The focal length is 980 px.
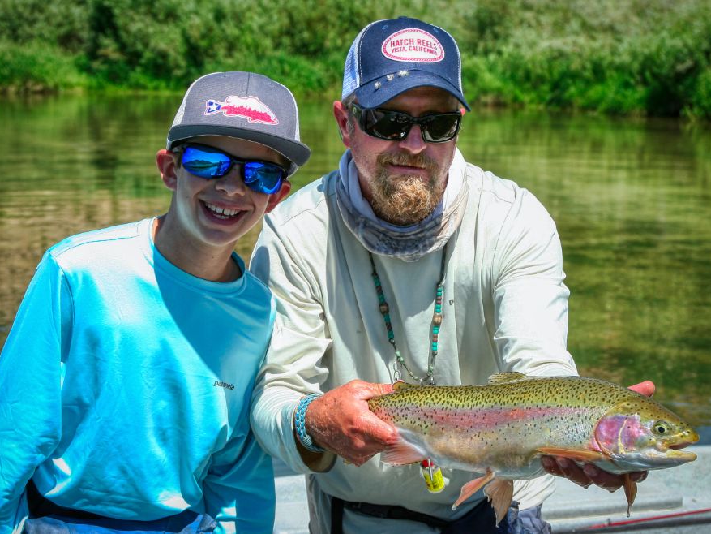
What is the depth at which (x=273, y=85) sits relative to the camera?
305cm

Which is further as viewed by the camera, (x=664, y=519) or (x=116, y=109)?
(x=116, y=109)

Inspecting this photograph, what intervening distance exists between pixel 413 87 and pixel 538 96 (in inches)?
1518

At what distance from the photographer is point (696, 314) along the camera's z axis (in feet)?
33.1

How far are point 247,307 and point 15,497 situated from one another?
0.85m

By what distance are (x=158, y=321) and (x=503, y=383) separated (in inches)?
39.5

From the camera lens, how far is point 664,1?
56.6m

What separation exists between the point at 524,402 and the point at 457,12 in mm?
53309

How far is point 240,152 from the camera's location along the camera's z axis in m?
2.93

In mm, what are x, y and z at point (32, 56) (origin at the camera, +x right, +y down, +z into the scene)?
(-14234, -9280, 43047)

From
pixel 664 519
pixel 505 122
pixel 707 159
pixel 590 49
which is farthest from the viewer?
pixel 590 49

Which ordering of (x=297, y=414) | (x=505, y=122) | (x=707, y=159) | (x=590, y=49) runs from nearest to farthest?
(x=297, y=414) → (x=707, y=159) → (x=505, y=122) → (x=590, y=49)

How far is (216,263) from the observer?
9.59 feet

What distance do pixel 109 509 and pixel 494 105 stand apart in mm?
40006

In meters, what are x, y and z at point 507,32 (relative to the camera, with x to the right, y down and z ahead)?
(7.74, -11.91, 49.62)

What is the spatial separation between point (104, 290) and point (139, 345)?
0.19 meters

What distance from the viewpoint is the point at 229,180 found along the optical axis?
9.50 feet

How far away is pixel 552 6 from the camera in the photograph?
2042 inches

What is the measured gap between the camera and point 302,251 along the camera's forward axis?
10.9ft

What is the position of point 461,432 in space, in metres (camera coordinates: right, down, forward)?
(0.29, 0.46, 2.69)

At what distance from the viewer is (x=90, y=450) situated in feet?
9.07

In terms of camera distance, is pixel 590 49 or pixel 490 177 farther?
pixel 590 49
